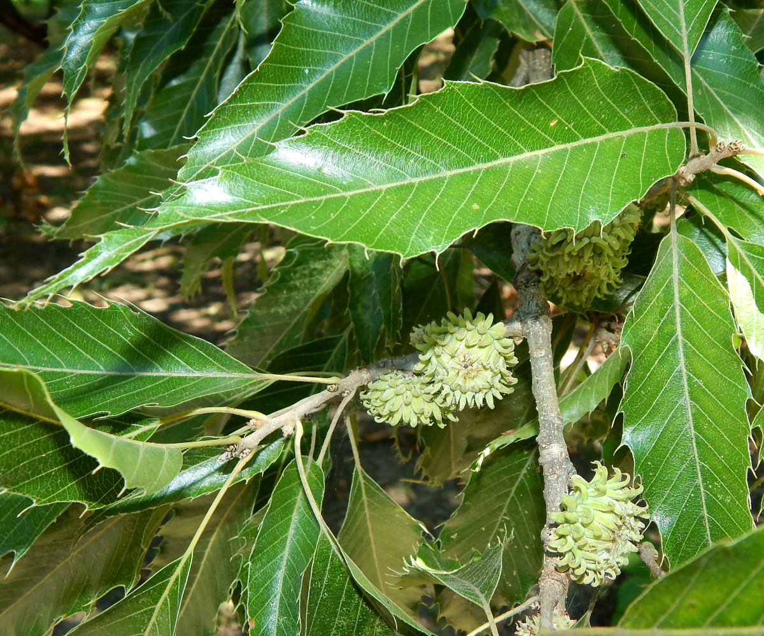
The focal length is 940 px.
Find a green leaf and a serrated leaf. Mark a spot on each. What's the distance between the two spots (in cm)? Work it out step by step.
Green leaf: at (457, 175), depth ≈ 20.2 cm
Serrated leaf: at (687, 403), depth ≈ 22.4 cm
Offset across the image ≈ 7.6 cm
Depth offset = 22.4 - 20.2 = 2.2 cm
Straight-line distance = sqrt(offset across the image^2 + depth offset^2) = sqrt(7.6^2 + 2.2^2) = 7.9 cm
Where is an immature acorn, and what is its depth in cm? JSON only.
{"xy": [596, 527], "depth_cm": 20.6}
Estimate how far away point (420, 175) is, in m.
0.201
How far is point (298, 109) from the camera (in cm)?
23.7
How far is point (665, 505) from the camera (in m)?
0.223
